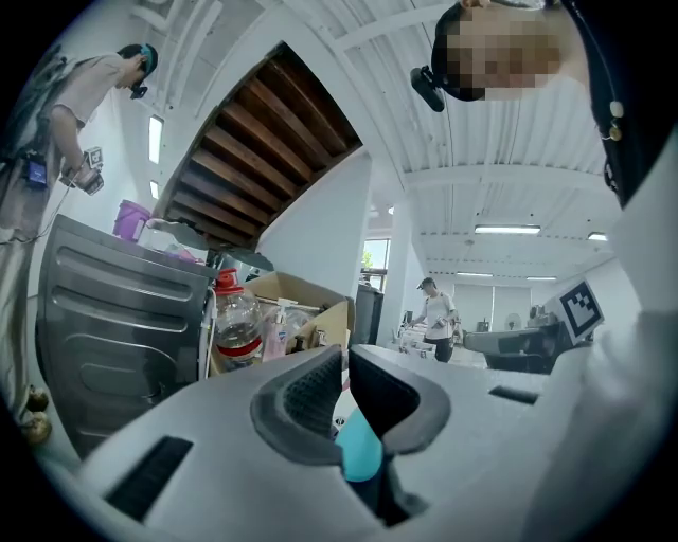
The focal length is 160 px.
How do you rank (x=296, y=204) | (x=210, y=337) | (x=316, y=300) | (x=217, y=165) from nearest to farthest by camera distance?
(x=210, y=337), (x=316, y=300), (x=217, y=165), (x=296, y=204)

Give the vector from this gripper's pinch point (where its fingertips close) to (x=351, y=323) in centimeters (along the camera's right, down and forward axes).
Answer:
(4.7, 21.8, 68.1)

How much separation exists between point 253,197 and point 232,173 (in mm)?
359

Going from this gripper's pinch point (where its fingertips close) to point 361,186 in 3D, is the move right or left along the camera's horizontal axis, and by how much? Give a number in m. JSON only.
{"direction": "right", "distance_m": 0.204}

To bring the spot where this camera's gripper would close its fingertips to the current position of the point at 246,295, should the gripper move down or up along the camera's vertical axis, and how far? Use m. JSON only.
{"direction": "down", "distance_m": 0.051}

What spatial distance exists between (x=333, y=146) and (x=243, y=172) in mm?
1010

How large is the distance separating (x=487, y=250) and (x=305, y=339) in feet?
15.108

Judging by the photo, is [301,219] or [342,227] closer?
[342,227]

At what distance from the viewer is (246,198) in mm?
1684

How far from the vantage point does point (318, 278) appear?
144.4 cm

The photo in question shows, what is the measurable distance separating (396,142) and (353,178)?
667 millimetres

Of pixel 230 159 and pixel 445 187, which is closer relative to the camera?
pixel 230 159

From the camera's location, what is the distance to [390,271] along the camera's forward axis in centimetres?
198.3

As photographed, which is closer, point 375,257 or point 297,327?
point 297,327

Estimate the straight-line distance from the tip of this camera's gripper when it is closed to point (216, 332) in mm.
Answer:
670

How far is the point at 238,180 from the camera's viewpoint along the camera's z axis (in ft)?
4.605

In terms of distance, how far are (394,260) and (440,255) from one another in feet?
9.857

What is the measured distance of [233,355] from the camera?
21.17 inches

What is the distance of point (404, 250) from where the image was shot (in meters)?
1.969

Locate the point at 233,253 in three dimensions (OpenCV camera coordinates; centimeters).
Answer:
(-97.1, -15.4, 129.4)

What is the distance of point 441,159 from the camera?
4.900 feet

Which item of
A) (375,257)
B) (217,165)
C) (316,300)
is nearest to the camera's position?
(316,300)

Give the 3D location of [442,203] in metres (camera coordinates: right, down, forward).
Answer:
(1.670, -1.097, 2.255)

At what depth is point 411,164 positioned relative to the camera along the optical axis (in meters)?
1.725

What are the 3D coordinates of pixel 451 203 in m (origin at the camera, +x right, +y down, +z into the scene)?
(1.807, -1.085, 2.180)

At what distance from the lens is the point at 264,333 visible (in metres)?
0.665

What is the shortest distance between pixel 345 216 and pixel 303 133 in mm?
928
